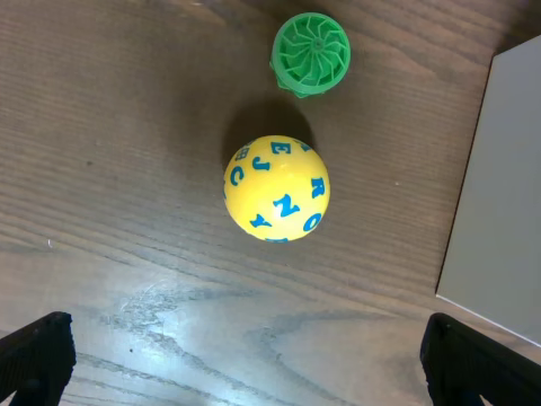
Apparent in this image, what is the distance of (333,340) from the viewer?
0.276 m

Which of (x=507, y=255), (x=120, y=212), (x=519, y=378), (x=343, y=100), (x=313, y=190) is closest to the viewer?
(x=519, y=378)

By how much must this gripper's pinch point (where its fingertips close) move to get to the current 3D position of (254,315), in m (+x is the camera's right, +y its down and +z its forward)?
(-0.004, 0.048, 0.171)

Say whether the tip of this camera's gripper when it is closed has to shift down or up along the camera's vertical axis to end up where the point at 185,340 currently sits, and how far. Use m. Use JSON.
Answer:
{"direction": "down", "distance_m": 0.065}

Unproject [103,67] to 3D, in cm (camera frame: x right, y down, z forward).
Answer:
(-11.5, -9.3, 24.3)

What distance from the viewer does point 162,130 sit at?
0.251 metres

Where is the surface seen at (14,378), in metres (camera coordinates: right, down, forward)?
(-0.051, 0.035, 0.068)

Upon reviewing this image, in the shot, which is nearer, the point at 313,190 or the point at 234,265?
the point at 313,190

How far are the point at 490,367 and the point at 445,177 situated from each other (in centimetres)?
23.5

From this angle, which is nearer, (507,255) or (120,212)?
(507,255)

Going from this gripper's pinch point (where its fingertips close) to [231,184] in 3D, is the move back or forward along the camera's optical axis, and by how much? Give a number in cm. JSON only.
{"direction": "forward", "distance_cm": 11.7}

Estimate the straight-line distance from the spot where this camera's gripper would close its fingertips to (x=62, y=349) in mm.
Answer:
44

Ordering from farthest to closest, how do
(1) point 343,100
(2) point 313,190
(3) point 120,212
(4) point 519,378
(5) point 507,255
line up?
(1) point 343,100 → (3) point 120,212 → (5) point 507,255 → (2) point 313,190 → (4) point 519,378

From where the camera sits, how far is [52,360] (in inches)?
3.23

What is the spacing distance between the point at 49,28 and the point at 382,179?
25.7cm

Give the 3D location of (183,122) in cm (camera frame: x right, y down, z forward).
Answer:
(-6.1, -5.6, 25.3)

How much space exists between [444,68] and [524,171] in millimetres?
98

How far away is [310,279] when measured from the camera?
271mm

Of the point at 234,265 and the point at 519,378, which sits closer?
the point at 519,378

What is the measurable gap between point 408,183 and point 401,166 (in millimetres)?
14

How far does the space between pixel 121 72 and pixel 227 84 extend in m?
0.073

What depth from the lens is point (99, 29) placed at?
0.241m

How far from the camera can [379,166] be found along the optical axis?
27.6 cm

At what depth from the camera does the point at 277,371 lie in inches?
10.65

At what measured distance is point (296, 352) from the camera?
0.893ft

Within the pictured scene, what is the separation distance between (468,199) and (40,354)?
280 millimetres

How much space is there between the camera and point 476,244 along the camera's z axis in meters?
0.257
